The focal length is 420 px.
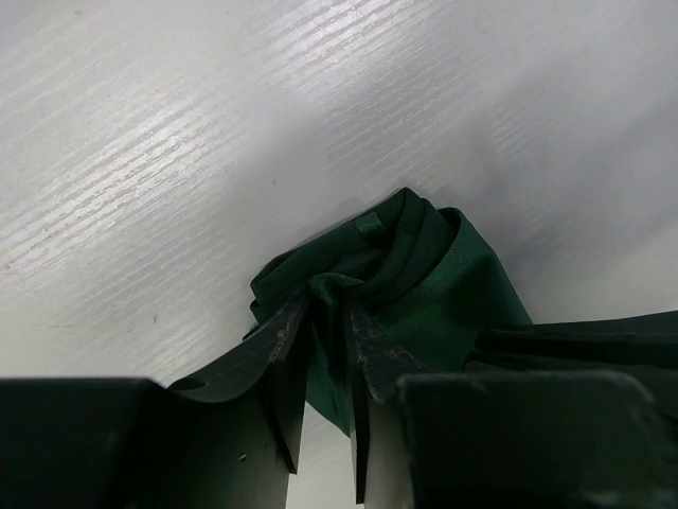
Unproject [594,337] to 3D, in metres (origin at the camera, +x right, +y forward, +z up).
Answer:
(0.069, 0.112, -0.021)

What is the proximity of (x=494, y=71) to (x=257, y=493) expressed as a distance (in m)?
0.15

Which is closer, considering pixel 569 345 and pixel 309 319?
pixel 569 345

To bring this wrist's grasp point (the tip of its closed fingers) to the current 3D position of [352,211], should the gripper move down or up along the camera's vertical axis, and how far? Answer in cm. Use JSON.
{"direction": "up", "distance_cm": 3.4}

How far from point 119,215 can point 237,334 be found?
59 millimetres

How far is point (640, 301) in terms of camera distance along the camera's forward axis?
7.53 inches

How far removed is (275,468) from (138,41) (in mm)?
126

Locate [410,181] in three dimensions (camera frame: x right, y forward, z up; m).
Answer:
(0.025, 0.152, 0.029)

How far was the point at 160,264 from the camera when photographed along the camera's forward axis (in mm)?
145

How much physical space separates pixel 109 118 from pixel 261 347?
8.9 centimetres

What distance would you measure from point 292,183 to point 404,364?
3.22 inches

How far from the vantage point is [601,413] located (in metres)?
0.03

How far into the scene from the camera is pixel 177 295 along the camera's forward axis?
0.15 meters

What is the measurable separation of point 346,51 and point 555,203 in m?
0.10

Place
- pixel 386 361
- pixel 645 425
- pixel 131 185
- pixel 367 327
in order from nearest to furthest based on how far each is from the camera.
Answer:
1. pixel 645 425
2. pixel 386 361
3. pixel 367 327
4. pixel 131 185

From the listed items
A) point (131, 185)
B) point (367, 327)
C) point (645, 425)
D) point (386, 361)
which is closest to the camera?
point (645, 425)

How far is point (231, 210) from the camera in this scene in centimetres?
14.4

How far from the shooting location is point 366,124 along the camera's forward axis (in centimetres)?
14.2

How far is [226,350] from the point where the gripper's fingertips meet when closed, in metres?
0.04

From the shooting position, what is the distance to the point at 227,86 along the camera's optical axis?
0.13 meters

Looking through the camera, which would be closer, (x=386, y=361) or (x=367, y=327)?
(x=386, y=361)

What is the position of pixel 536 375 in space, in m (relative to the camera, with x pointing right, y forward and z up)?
(0.016, 0.034, -0.010)

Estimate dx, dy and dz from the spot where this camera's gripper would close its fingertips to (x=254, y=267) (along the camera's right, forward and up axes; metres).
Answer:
(-0.026, 0.002, 0.014)

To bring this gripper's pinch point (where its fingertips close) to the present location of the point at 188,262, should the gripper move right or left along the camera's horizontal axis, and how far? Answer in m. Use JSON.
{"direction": "left", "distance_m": 0.049}

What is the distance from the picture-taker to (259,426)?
0.08 meters

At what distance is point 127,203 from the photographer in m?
0.14
